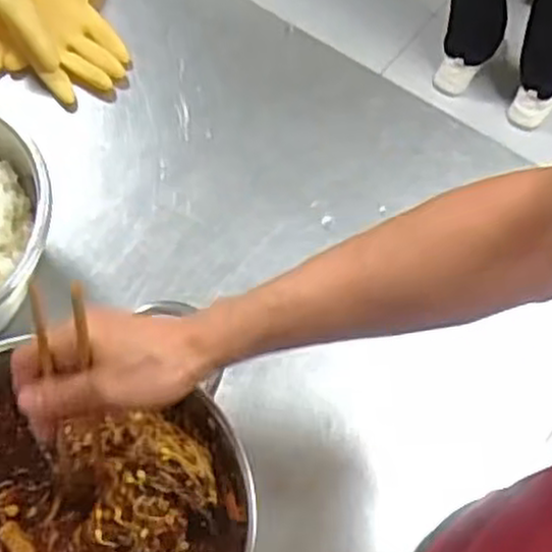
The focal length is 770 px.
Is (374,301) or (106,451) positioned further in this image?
(106,451)

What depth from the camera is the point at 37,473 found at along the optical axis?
60.0 cm

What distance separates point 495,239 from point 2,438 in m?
0.41

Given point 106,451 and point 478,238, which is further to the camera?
point 106,451

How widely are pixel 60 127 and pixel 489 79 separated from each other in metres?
1.52

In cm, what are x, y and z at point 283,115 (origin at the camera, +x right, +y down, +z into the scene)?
(0.7, -17.6, 87.9)

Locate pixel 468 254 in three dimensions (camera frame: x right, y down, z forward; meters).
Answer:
(0.111, -0.012, 0.454)

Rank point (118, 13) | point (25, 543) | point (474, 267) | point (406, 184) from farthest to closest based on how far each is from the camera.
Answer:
point (118, 13) → point (406, 184) → point (25, 543) → point (474, 267)

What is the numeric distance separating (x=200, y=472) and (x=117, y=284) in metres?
0.25

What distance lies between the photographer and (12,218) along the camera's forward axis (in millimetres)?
719

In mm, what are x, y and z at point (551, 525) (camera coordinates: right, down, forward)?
(153, 139, 426)

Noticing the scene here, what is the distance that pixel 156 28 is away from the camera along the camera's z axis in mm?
932

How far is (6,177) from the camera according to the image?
2.375ft

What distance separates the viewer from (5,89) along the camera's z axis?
34.56 inches

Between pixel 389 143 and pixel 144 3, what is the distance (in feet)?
1.13

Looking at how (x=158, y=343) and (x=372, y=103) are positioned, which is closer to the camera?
(x=158, y=343)

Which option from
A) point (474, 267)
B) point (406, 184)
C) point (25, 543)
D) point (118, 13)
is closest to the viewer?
point (474, 267)

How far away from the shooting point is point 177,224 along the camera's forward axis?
787 millimetres

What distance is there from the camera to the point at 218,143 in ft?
2.76

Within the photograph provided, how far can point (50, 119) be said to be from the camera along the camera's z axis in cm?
85.9

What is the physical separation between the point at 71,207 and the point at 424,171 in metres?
0.37

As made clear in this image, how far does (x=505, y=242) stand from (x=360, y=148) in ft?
1.43

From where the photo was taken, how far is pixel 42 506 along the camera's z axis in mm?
595
